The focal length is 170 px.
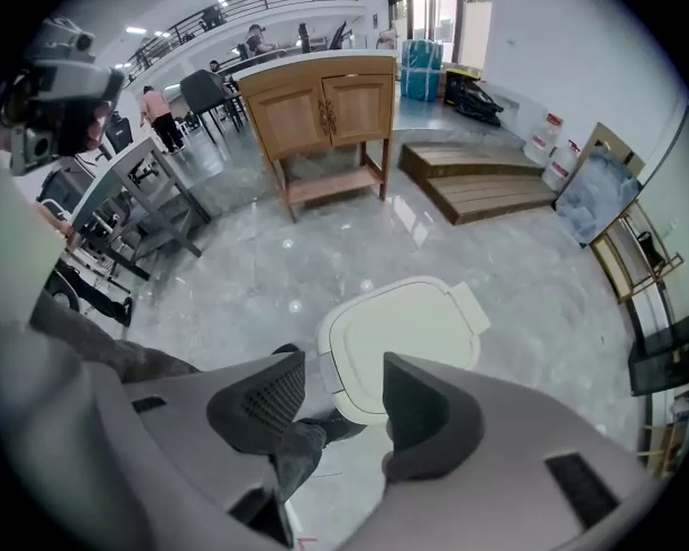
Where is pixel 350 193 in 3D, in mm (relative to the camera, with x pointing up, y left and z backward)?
(540, -41, -1057)

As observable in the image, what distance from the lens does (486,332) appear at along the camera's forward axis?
1.950ft

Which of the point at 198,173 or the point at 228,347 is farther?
the point at 198,173

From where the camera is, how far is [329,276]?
78.8 cm

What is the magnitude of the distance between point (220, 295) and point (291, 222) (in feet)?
1.893

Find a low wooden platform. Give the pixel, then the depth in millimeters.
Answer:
(479, 182), 913 millimeters

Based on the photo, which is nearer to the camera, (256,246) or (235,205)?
(256,246)

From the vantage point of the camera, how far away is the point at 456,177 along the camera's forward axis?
3.064 feet

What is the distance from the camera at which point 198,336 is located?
68.7 cm

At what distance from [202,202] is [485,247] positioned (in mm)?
1879

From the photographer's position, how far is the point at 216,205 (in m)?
1.047

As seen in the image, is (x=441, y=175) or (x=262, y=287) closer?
(x=262, y=287)

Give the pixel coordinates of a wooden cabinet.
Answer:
[322,110]

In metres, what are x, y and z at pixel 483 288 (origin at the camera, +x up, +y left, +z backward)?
(-0.065, -0.667, -0.686)

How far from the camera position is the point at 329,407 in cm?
53.4

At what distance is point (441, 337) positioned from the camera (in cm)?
25.8

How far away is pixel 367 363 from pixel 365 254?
2.068 ft

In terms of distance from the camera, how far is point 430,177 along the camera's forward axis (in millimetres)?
930

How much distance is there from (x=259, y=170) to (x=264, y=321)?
0.956 meters
